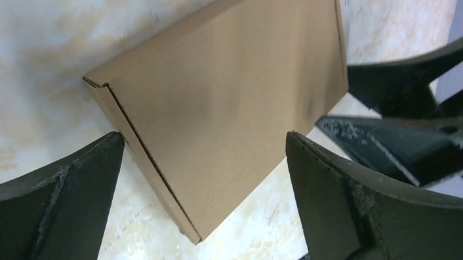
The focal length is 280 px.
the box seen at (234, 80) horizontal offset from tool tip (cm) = right by 2
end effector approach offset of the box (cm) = 5
